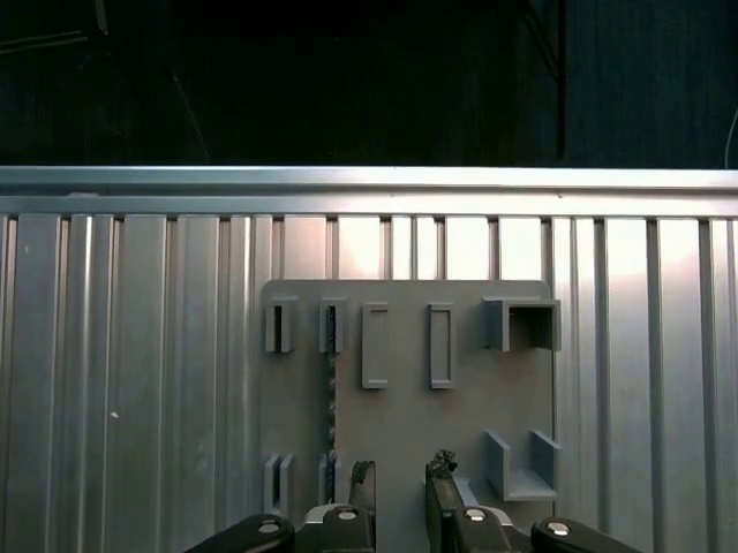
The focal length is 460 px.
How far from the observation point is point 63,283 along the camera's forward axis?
13.07 inches

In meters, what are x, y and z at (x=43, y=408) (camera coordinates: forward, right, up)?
(0.328, -0.235, -0.091)

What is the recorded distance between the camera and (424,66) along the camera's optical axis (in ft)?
3.765

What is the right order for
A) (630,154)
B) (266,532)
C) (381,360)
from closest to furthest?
1. (266,532)
2. (381,360)
3. (630,154)

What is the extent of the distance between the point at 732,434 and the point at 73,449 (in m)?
0.482

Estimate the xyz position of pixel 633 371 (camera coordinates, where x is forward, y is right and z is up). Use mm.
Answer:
(334, 196, -66)

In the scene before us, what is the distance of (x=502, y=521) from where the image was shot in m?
0.116

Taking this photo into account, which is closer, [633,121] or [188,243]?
[188,243]

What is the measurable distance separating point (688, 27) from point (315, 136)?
1004 mm

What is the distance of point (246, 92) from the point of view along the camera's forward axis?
1140 millimetres

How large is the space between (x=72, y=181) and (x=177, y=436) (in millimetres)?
202

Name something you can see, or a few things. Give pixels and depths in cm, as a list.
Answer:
- ram (332, 398): 32.2 cm
- grey plate (405, 426): 32.5 cm
- straight rail (369, 177): 33.8 cm

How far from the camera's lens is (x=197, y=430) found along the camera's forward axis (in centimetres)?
32.8

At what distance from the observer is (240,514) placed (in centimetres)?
32.6

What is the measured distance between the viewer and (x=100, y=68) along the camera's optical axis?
1143mm

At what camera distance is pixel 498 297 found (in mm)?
329

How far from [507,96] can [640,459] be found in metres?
1.020

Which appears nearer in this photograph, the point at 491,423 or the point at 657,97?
the point at 491,423
